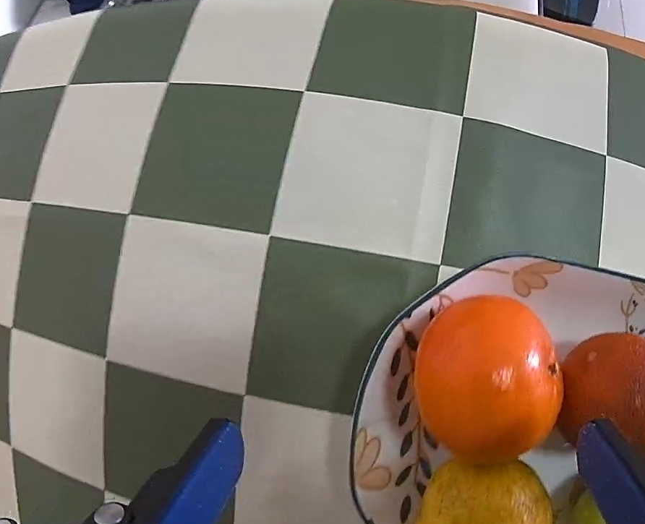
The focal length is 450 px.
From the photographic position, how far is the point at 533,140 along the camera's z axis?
197mm

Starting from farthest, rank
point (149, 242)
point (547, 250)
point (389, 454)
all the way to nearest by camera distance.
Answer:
point (149, 242) > point (547, 250) > point (389, 454)

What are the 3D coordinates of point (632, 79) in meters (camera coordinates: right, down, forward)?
(0.171, -0.112, 0.194)

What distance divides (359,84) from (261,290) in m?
0.111

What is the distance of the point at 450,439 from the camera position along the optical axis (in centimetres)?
13.8

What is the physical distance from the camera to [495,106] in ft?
0.659

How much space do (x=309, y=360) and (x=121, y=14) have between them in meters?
0.245

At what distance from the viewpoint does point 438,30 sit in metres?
0.209

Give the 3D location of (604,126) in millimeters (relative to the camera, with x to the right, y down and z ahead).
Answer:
(145, -76, 193)

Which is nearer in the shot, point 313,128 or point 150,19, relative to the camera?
point 313,128

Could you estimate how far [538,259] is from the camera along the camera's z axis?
164mm

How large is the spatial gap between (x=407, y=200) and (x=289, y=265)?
62mm

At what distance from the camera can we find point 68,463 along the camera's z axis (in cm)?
20.7

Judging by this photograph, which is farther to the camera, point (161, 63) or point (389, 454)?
point (161, 63)

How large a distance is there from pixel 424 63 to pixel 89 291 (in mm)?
210

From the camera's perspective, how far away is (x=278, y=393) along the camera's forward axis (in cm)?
19.8

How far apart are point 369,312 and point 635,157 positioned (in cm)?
16.5

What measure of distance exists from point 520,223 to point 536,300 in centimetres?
4.0

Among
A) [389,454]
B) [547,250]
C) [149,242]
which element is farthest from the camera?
[149,242]

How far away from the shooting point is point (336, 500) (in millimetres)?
189

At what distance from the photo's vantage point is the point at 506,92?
201 millimetres

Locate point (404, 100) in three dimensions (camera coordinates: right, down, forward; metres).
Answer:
(0.038, -0.080, 0.206)

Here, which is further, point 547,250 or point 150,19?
point 150,19
